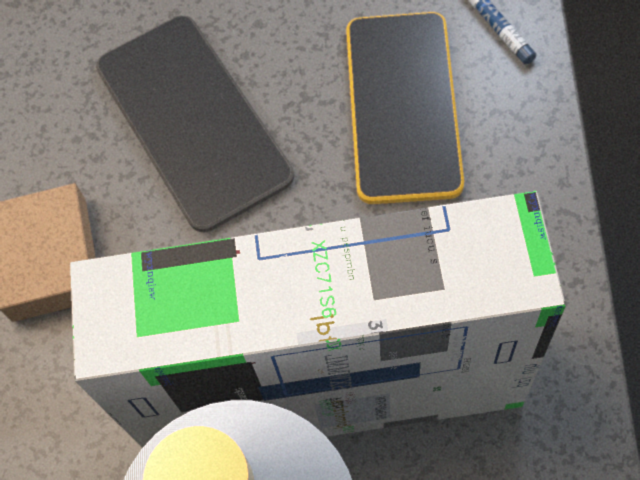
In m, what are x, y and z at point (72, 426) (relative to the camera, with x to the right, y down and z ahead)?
(-0.150, 0.113, 0.620)

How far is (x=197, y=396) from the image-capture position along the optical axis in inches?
19.61

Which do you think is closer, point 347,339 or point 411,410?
point 347,339

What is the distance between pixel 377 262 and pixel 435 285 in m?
0.028

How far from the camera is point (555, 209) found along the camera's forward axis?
65.8 cm

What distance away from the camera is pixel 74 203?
65.4cm

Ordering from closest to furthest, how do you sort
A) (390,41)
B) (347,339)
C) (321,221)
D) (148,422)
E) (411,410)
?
1. (347,339)
2. (148,422)
3. (411,410)
4. (321,221)
5. (390,41)

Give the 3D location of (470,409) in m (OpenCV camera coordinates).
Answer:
(0.087, 0.098, 0.595)

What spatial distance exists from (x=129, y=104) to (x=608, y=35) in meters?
1.323

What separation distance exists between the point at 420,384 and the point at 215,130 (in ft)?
0.814

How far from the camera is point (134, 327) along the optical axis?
46.0 cm

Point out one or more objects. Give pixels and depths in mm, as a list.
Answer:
- phone (194, 123): 692 mm

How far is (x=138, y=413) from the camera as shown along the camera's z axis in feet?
1.675

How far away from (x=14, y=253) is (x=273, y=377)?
0.237 meters

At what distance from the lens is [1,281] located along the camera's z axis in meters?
0.635

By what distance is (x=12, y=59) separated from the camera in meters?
0.734

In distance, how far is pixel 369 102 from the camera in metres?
0.690
